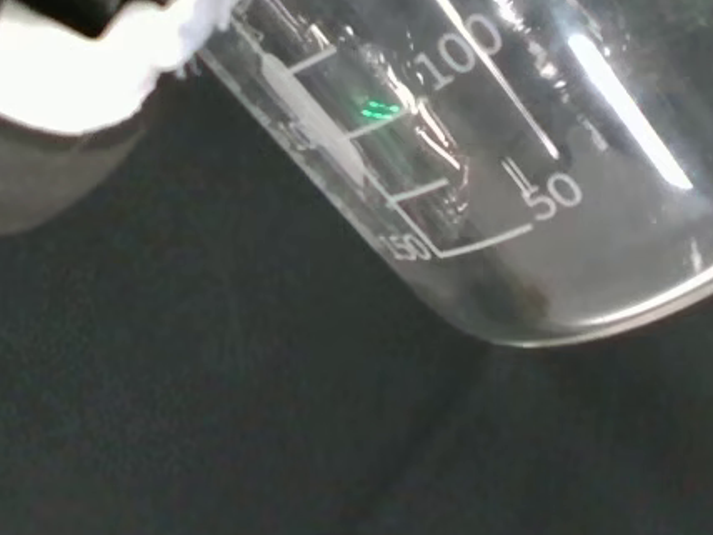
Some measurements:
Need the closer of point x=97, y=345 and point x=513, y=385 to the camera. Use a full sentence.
From the camera's viewpoint, the closer of point x=97, y=345 and point x=513, y=385 is point x=97, y=345.
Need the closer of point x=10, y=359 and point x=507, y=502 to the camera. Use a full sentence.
From the camera's viewpoint, the closer of point x=10, y=359 and point x=507, y=502 is point x=10, y=359.
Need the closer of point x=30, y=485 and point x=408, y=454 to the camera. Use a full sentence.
From the camera's viewpoint, the closer of point x=30, y=485 and point x=408, y=454 is point x=30, y=485.
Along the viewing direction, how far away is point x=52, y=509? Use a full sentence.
Point x=52, y=509 sits 9.9 inches from the camera.
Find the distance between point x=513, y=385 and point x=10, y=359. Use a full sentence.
As the crow flies, point x=513, y=385 to point x=10, y=359 is 6.3 inches.
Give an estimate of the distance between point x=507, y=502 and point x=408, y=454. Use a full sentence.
Point x=507, y=502 and point x=408, y=454 sit about 1.7 inches from each other.
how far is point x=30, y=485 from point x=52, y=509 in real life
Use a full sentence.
Going straight from point x=52, y=509 to point x=30, y=485 covers 0.3 inches.
